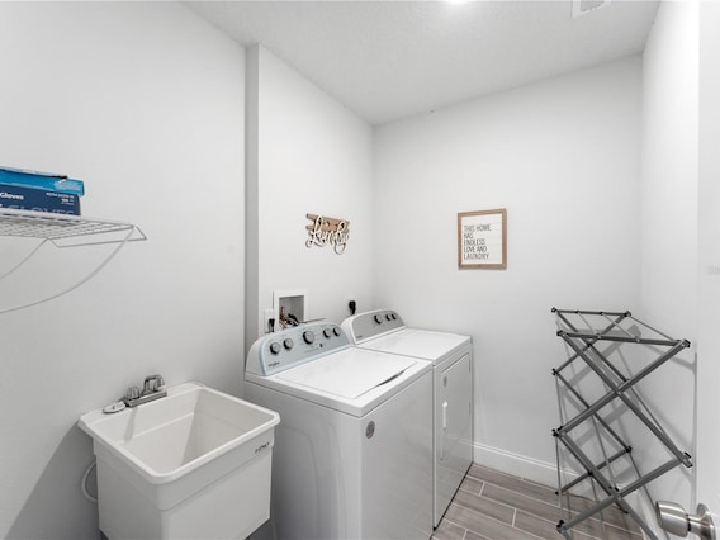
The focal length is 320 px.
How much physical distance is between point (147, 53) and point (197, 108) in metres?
0.26

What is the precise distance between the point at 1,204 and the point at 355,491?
1.32 meters

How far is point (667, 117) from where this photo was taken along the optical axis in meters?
1.42

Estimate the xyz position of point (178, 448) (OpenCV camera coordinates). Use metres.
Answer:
(-0.75, 0.73, 1.30)

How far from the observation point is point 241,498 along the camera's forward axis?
105cm

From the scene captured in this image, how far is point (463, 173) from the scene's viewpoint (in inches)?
92.4

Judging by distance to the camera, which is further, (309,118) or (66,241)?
(309,118)

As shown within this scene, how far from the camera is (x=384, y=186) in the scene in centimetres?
272

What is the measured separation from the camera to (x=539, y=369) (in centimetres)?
210

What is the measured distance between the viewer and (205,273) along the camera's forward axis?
1.56 metres

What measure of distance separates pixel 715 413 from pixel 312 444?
1146 mm

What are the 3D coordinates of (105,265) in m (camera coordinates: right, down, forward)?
(-0.98, -0.02, 1.20)

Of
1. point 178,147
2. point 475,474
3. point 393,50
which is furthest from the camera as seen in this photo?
point 475,474

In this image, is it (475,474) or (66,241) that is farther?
(475,474)

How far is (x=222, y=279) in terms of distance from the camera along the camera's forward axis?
164 cm

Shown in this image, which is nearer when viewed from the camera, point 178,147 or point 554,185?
point 178,147

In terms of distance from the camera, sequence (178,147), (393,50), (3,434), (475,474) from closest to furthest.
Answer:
(3,434) → (178,147) → (393,50) → (475,474)

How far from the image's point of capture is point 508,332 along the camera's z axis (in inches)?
86.1

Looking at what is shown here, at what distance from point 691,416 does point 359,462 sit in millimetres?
1134

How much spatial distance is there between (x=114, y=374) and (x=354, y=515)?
1.06 meters

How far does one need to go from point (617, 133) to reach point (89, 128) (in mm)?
2603

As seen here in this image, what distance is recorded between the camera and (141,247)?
1.30 m

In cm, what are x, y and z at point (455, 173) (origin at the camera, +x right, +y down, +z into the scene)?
(69, -71, 238)
